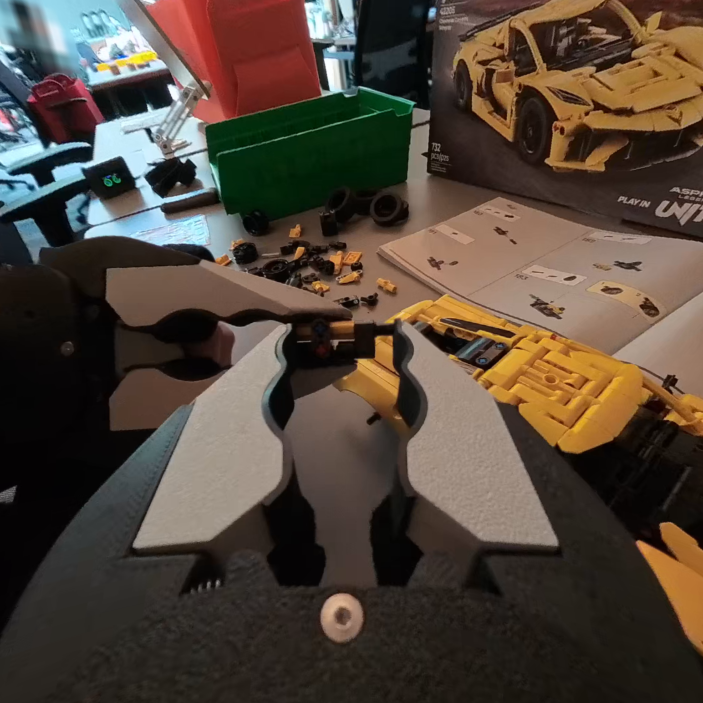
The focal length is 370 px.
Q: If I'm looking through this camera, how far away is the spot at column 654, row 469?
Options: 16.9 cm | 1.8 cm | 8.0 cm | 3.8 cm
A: 16.9 cm
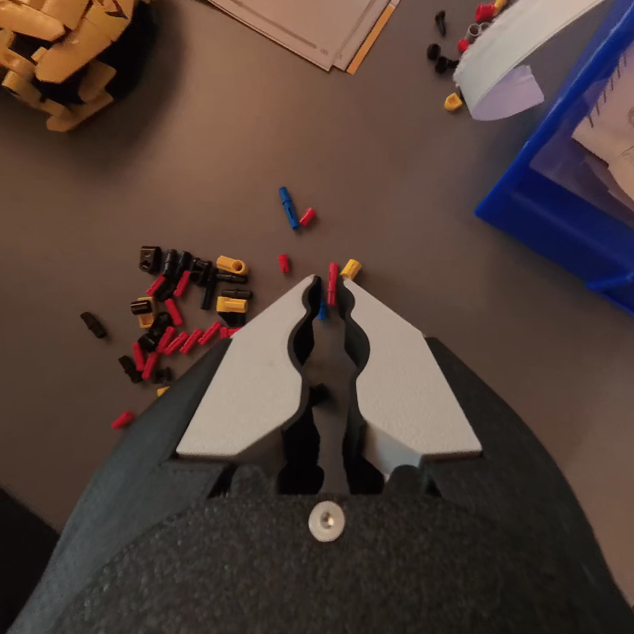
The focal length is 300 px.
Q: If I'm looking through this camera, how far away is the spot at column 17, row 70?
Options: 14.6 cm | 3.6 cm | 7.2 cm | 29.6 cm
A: 14.6 cm
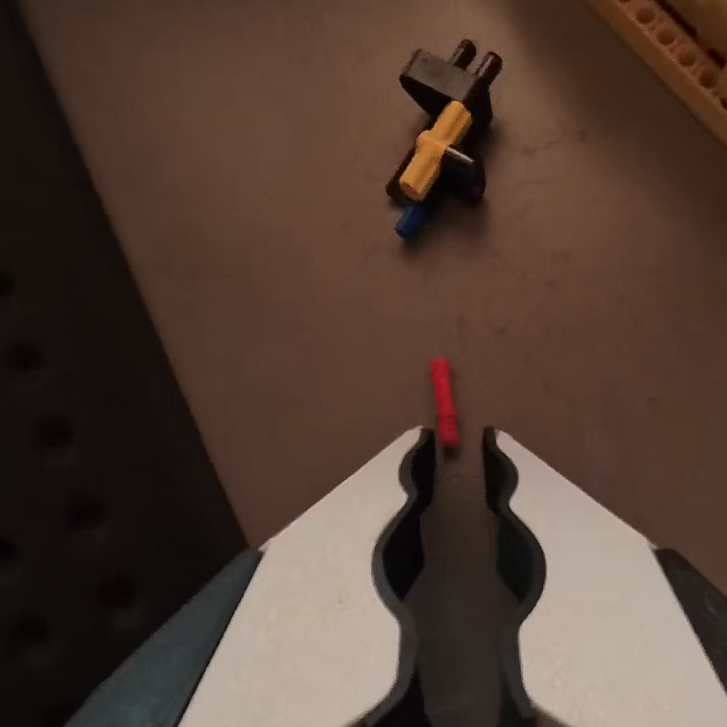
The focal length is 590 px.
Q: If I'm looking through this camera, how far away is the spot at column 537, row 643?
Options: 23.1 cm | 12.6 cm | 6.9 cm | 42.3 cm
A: 6.9 cm
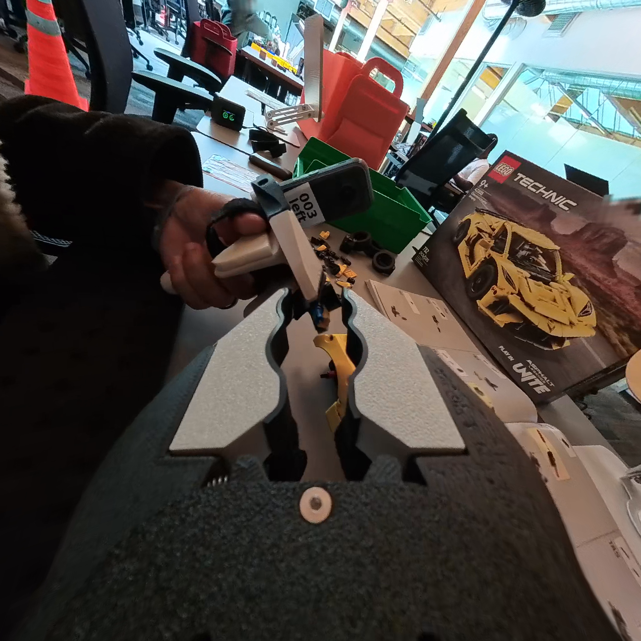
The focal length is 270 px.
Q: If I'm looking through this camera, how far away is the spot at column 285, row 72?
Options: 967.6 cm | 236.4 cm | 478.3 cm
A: 236.4 cm
